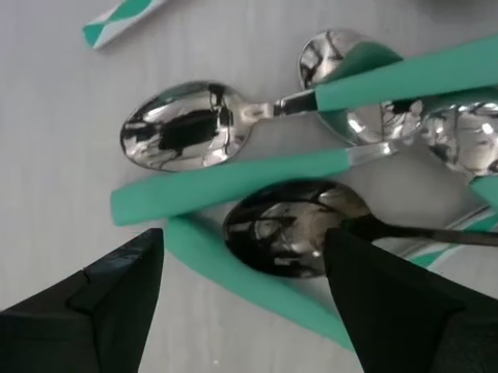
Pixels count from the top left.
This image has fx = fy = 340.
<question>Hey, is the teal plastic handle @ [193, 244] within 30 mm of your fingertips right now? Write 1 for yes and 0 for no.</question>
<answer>0</answer>
